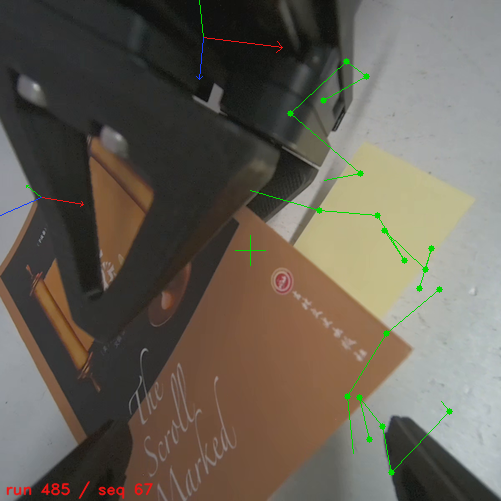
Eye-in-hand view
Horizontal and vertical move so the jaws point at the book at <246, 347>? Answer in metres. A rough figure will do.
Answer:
0.01 metres right and 0.01 metres up in the gripper's frame.
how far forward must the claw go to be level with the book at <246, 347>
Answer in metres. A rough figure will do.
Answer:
About 0.02 metres, forward only.
